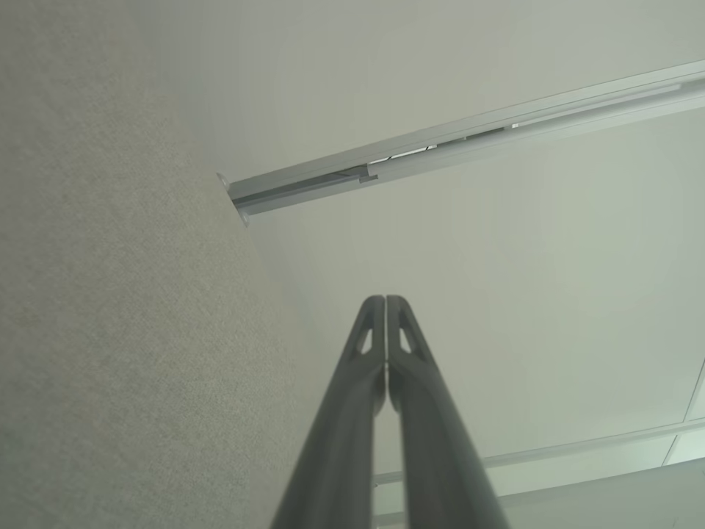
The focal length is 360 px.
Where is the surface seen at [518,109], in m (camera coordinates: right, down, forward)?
(0.280, -0.264, 0.590)

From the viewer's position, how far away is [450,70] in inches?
22.20

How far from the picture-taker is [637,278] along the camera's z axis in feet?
2.42

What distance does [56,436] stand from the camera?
0.16m

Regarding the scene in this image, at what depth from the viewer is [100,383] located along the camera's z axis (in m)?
0.18

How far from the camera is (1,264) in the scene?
0.16 meters

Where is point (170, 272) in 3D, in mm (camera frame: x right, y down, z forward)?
(-123, 6, 257)

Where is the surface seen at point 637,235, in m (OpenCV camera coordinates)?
(0.594, -0.063, 0.688)

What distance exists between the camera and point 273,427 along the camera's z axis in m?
0.33

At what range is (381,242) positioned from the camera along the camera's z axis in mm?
735

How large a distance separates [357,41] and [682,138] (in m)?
0.60

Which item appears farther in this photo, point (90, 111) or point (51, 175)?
point (90, 111)

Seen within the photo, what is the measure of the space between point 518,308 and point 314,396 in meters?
0.55

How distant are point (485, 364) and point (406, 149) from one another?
57.8cm

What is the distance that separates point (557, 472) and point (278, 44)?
4.573ft

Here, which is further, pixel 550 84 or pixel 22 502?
pixel 550 84

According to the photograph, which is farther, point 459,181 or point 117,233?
point 459,181

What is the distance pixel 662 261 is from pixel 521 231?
1.123 ft

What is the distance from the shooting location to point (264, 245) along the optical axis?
2.476 feet

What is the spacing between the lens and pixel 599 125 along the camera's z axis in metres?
0.59

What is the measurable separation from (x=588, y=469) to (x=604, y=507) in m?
0.12

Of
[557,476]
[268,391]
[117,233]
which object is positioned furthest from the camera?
[557,476]

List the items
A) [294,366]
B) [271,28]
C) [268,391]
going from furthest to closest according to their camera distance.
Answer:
[271,28], [294,366], [268,391]
